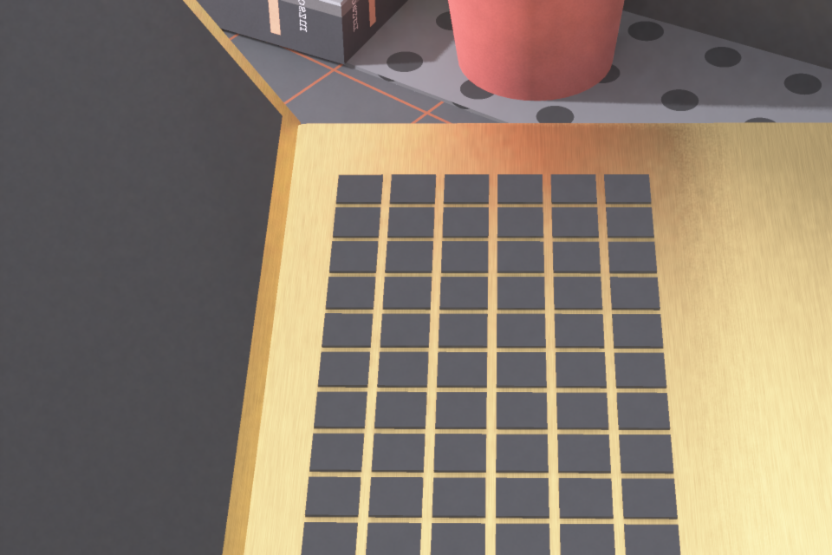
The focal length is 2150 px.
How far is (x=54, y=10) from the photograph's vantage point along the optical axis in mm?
673

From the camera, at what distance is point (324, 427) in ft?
2.205

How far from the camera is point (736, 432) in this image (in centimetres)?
66.6

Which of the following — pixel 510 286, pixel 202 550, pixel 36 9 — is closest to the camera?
pixel 202 550

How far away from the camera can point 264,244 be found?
2.394 ft

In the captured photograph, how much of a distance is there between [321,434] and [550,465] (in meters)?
0.072

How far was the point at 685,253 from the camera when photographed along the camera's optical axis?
28.89 inches

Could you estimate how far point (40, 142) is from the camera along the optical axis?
63.2cm

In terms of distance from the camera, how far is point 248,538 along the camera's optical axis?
0.637 meters

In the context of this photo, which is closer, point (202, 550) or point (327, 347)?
point (202, 550)

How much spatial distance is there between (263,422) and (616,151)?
18.4 cm

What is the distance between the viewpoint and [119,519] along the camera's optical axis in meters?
0.583

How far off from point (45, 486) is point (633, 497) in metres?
0.183

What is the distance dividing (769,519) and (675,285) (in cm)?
11.0

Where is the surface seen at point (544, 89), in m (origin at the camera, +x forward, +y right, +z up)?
(0.822, 0.049, 0.072)

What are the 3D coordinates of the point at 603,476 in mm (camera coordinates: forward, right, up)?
(653, 57, -60)

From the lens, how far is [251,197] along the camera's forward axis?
0.737m

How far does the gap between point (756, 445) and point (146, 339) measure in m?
0.189

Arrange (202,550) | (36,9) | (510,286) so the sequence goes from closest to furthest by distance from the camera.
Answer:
(202,550), (36,9), (510,286)

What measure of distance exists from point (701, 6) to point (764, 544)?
289mm

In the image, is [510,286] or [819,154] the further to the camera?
[819,154]

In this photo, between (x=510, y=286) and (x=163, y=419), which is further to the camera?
(x=510, y=286)

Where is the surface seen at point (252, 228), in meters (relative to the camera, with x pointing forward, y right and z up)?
(0.727, -0.055, 0.017)
